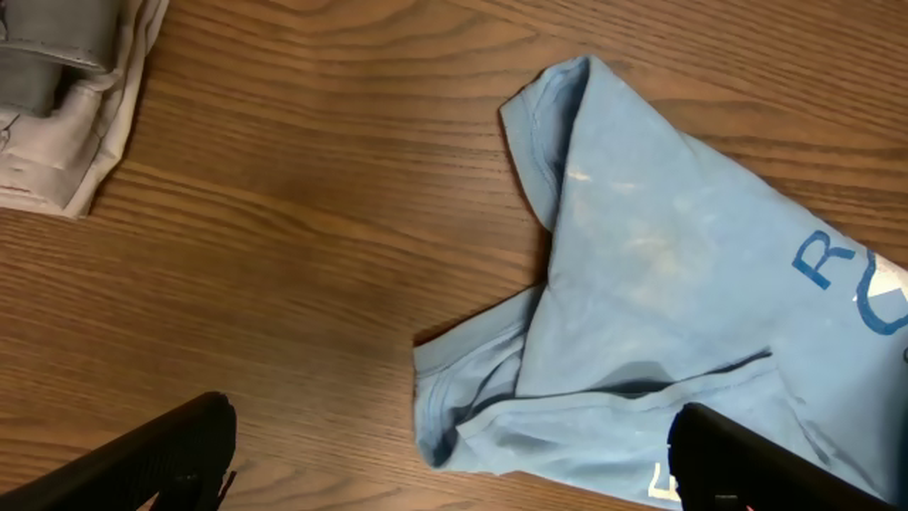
Where is the fabric seen at (711, 303) left-right relative to the gripper fingers, and how far? (Unit: centimetres) Answer in a sentence.

The left/right gap between the gripper fingers and the fabric seen at (711, 303) measures 14.7 centimetres right.

How far is the fabric seen at (711, 303) beyond where the jaws currently end, along the gripper axis? (Unit: centimetres) Answer in a sentence.

To be level with the fabric seen at (711, 303), the gripper must still advance 15.4 centimetres.

